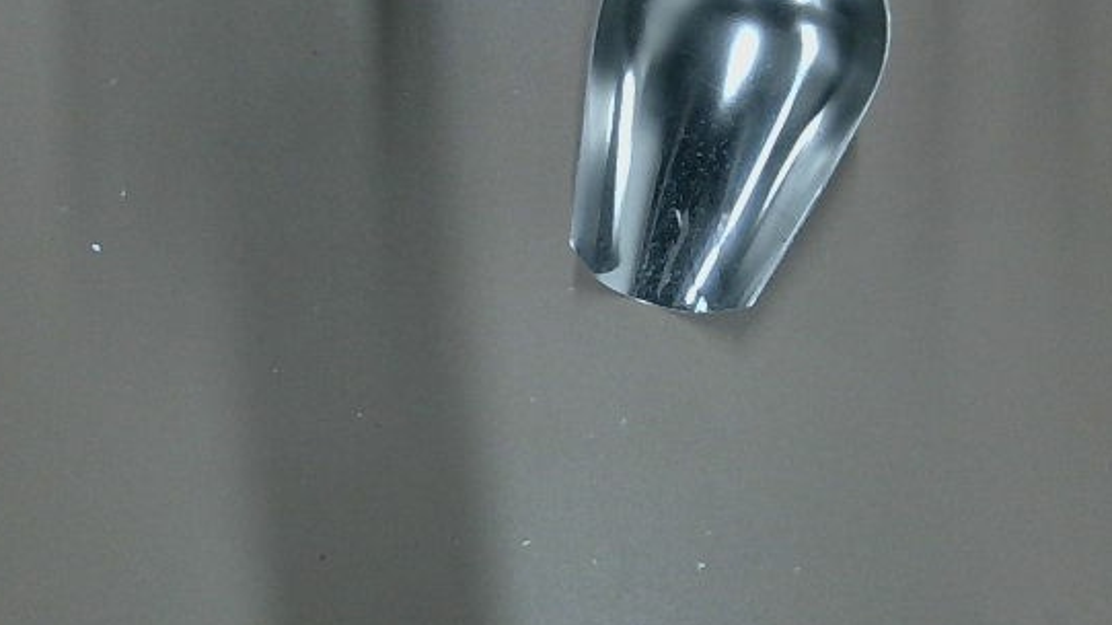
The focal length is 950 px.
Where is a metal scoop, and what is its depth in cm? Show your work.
Position in the image: (738, 52)
Edge pixels: (603, 8), (879, 72)
Size in pixels = sqrt((879 - 603)^2 + (72 - 8)^2) = 283 px
Physical size: about 9.8 cm
Distance = focal length * physical size / size in pixels = 950 * 9.8 / 283 = 32.9 cm
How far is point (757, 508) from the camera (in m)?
0.366
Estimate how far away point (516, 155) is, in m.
0.360
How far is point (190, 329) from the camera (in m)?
0.367
